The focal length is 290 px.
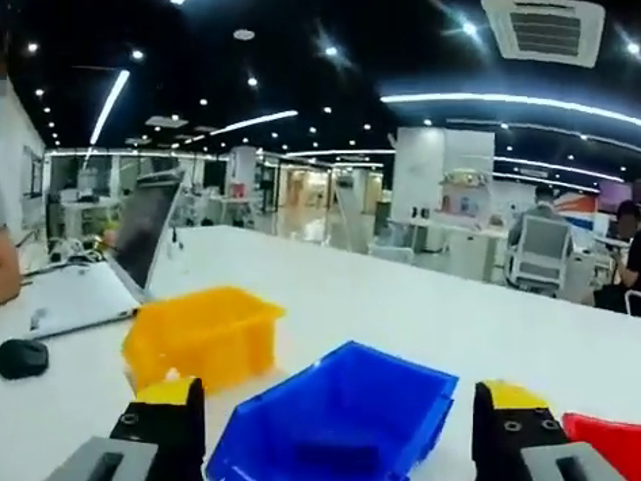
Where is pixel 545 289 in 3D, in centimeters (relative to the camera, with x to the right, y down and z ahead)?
(182.6, 38.4, 177.6)

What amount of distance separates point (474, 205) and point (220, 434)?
379.7 cm

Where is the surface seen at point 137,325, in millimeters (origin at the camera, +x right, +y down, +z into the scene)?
(-209, 94, 266)

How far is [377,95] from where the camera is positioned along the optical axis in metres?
3.821

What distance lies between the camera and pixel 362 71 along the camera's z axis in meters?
3.177

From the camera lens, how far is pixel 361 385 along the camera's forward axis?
9.28 inches

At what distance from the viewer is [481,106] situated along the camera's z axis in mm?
3494

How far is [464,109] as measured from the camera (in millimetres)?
3753

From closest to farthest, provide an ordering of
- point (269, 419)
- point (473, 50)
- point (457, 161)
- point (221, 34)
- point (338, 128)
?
point (269, 419) < point (473, 50) < point (221, 34) < point (457, 161) < point (338, 128)

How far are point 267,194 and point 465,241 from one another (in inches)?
135.17

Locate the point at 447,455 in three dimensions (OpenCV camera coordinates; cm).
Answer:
(11.2, 19.5, 18.4)

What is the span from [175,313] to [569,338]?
67.2 centimetres

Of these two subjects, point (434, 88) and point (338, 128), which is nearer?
point (434, 88)

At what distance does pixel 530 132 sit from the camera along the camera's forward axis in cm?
366.9

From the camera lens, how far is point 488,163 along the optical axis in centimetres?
324.7

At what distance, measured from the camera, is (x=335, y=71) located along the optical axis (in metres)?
3.250

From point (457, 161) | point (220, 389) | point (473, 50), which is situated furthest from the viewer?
point (457, 161)

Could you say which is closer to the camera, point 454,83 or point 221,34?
point 221,34

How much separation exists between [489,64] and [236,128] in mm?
4259

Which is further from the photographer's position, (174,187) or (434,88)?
(434,88)

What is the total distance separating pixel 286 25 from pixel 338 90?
62.70 inches

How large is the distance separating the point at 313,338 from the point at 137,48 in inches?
154.54

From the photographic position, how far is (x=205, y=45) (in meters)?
2.615
